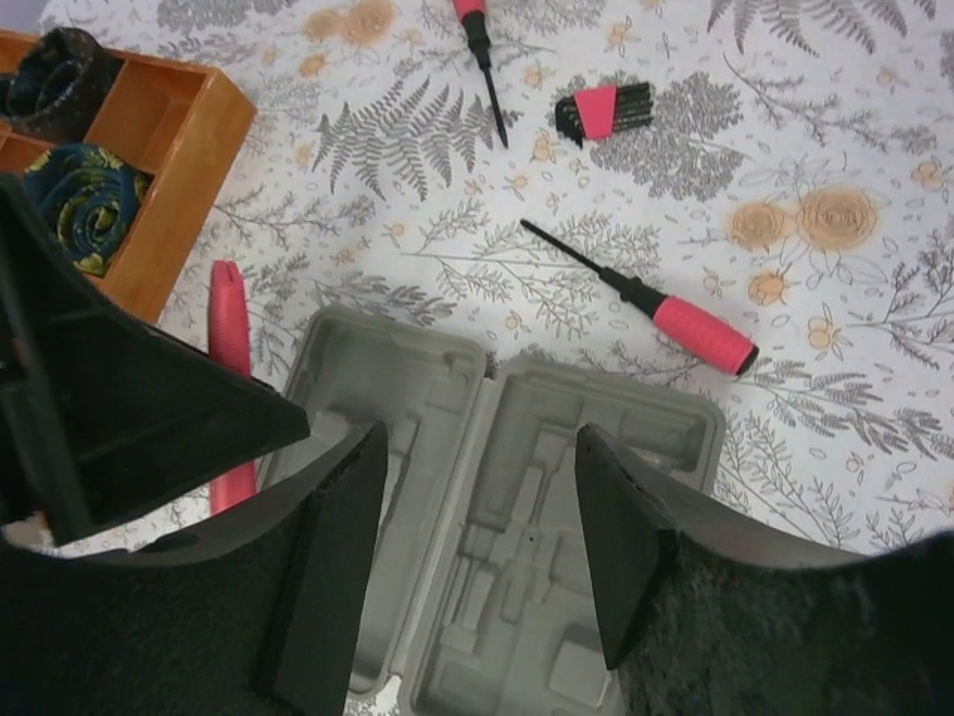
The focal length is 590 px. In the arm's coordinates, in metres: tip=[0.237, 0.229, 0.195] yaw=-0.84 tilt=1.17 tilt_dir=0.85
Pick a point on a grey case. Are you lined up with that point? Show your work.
Grey case: pixel (479, 615)
Where the gripper would land if lowered vertically: (575, 489)
Offset right in the picture: about -0.051 m
Offset up in the picture: about -0.066 m
Picture right, in the arm's axes = (cos(yaw), sin(yaw)) = (cos(-0.84), sin(-0.84)) = (0.667, -0.745)
Picture up, in the arm's axes = (-sin(yaw), cos(yaw)) = (0.745, 0.667)
Move = offset right * picture right + offset up * picture up = -0.051 * (0.667, -0.745) + (-0.066) * (0.745, 0.667) = (-0.083, -0.006) m
Goal = tip + move = (0.237, 0.229) + (-0.083, -0.006) = (0.154, 0.223) m
Distance to move = sqrt((-0.083)^2 + (-0.006)^2) = 0.083 m
Lined up (within 0.02 m)? 0.083 >= 0.02, so no
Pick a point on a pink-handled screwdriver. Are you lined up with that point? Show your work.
Pink-handled screwdriver: pixel (704, 334)
Where the gripper would land if lowered vertically: (575, 489)
Offset right in the picture: about 0.074 m
Offset up in the picture: about 0.076 m
Picture right, in the arm's axes = (cos(yaw), sin(yaw)) = (cos(-0.84), sin(-0.84)) = (0.667, -0.745)
Picture up, in the arm's axes = (-sin(yaw), cos(yaw)) = (0.745, 0.667)
Move = offset right * picture right + offset up * picture up = 0.074 * (0.667, -0.745) + 0.076 * (0.745, 0.667) = (0.106, -0.004) m
Goal = tip + move = (0.237, 0.229) + (0.106, -0.004) = (0.343, 0.225) m
Distance to move = sqrt(0.106^2 + (-0.004)^2) = 0.106 m
Lined up (within 0.02 m)? 0.106 >= 0.02, so no
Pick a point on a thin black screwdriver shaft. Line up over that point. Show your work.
Thin black screwdriver shaft: pixel (552, 239)
Where the gripper would land if lowered vertically: (575, 489)
Offset right in the picture: about -0.007 m
Offset up in the picture: about 0.150 m
Picture right, in the arm's axes = (cos(yaw), sin(yaw)) = (cos(-0.84), sin(-0.84)) = (0.667, -0.745)
Picture up, in the arm's axes = (-sin(yaw), cos(yaw)) = (0.745, 0.667)
Move = offset right * picture right + offset up * picture up = -0.007 * (0.667, -0.745) + 0.150 * (0.745, 0.667) = (0.107, 0.105) m
Goal = tip + move = (0.237, 0.229) + (0.107, 0.105) = (0.344, 0.334) m
Distance to move = sqrt(0.107^2 + 0.105^2) = 0.150 m
Lined up already (within 0.02 m)? 0.150 >= 0.02, so no
